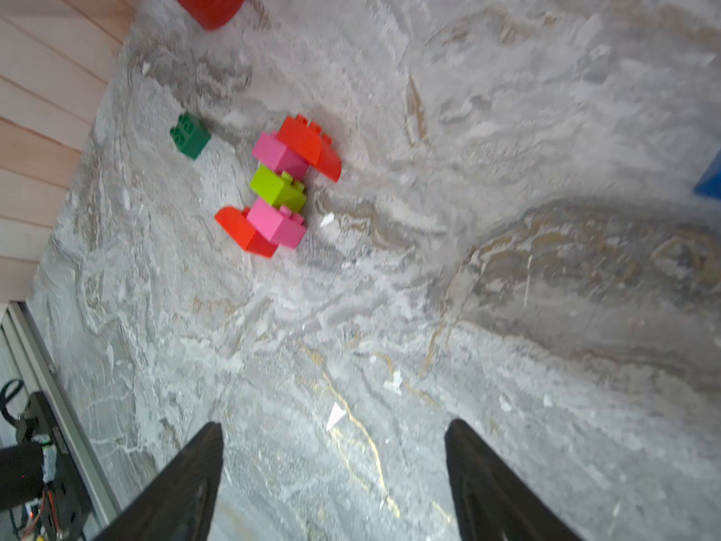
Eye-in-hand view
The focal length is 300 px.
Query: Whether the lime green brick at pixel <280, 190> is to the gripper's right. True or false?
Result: false
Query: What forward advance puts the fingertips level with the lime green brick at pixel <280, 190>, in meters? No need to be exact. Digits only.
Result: 0.16
